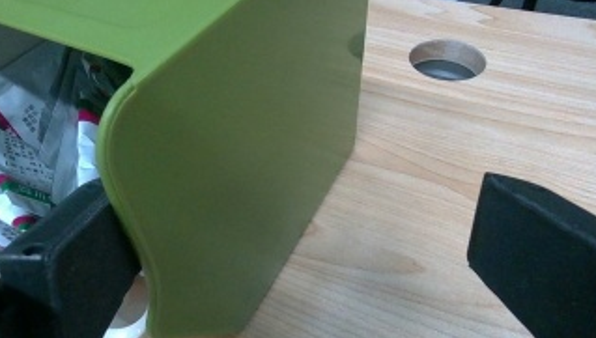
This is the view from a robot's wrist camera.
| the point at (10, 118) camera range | 164 millimetres. |
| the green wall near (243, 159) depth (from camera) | 117 millimetres. |
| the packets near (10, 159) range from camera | 152 millimetres. |
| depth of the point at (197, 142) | 92 millimetres. |
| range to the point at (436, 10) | 337 millimetres. |
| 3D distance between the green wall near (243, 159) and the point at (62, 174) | 94 millimetres. |
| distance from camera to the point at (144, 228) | 78 millimetres. |
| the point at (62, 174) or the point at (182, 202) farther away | The point at (62, 174). |
